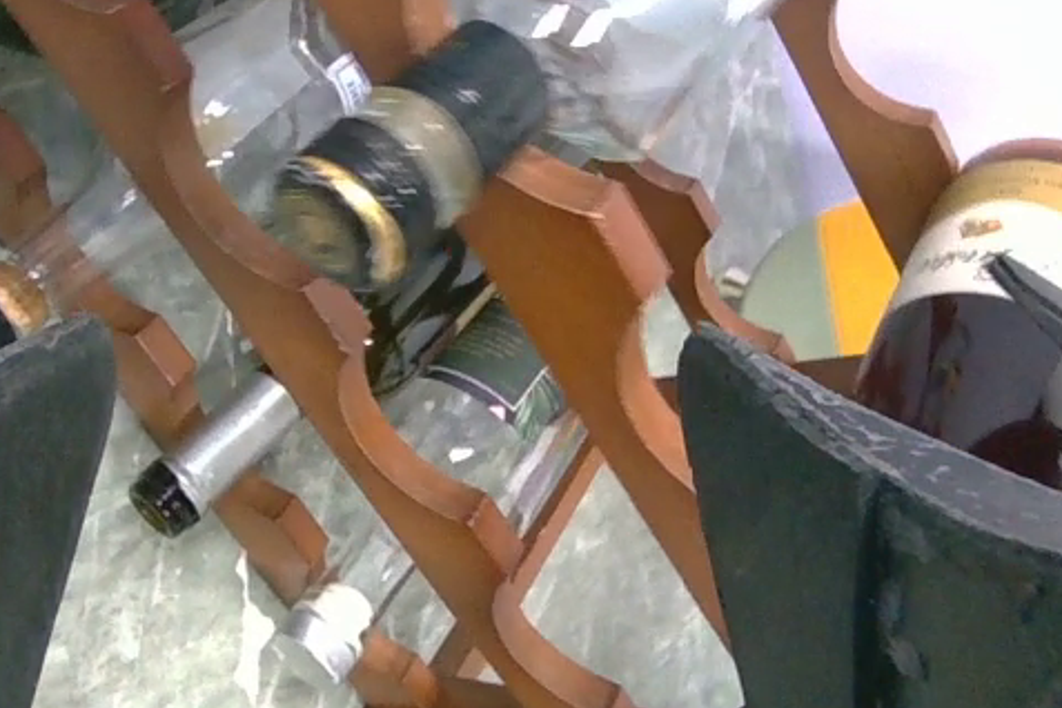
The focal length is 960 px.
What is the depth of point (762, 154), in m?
0.841
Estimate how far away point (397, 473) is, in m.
0.320
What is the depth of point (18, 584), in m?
0.115
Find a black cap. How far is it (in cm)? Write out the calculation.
Position in the image: (161, 499)
Edge pixels: (142, 472), (183, 533)
Size in pixels = √((183 − 142)² + (533 − 472)²) = 73 px
Physical size ≈ 2.8 cm
Distance = focal length × physical size ÷ size in pixels = 960 × 2.8 ÷ 73 = 36.8 cm
